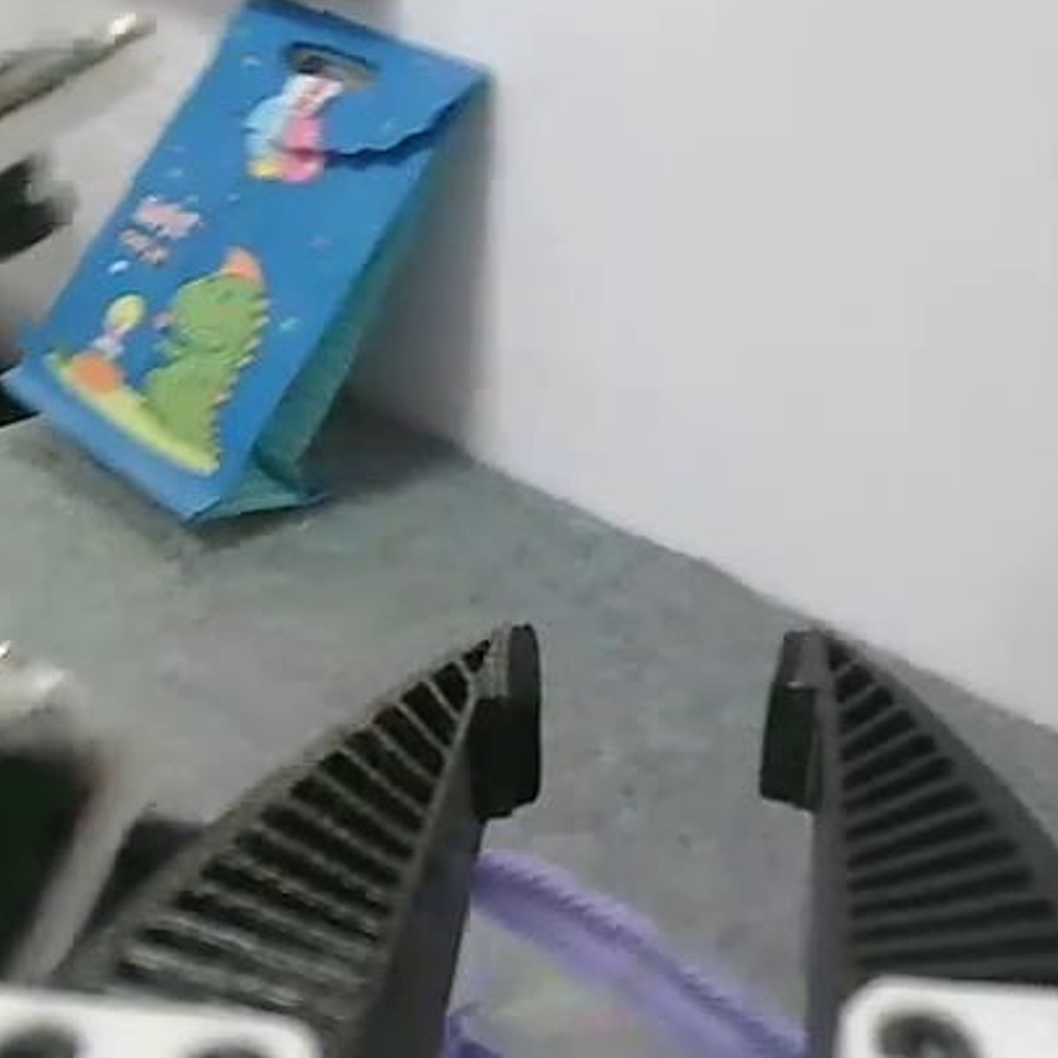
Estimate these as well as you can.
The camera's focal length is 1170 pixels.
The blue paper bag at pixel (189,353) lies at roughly 25 inches from the camera.
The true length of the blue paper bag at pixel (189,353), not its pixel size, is 11 inches.
